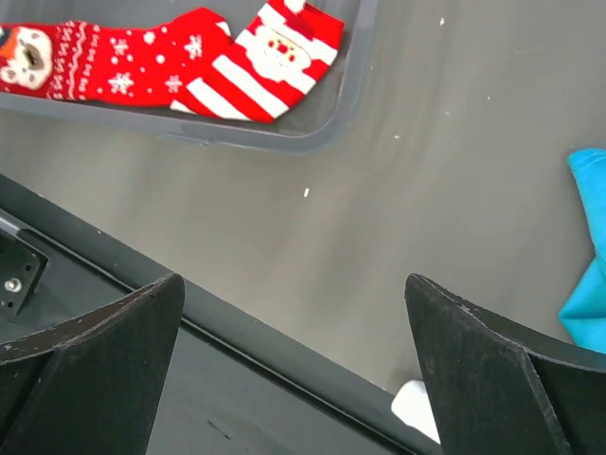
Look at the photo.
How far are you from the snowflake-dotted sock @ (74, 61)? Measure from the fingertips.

Approximately 35.6 centimetres.

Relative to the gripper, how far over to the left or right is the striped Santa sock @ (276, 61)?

1.8 centimetres to the left.

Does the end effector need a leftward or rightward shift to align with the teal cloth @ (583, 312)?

Right.

